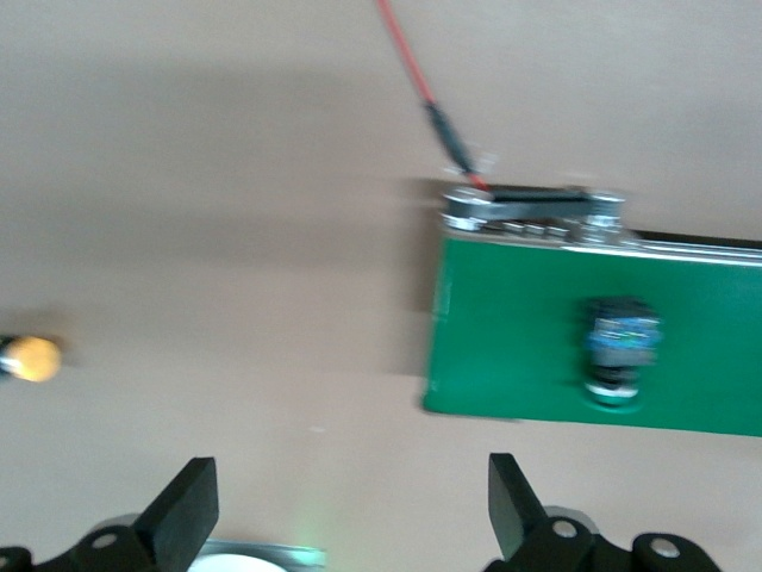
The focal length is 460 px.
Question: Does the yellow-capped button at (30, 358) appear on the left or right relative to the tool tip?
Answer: Hmm, left.

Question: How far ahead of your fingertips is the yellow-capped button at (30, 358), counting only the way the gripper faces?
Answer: It's 245 millimeters.

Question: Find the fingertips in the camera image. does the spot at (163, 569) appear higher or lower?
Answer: In the camera image, the spot at (163, 569) appears lower than the fingertips.

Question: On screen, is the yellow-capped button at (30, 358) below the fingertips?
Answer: No.

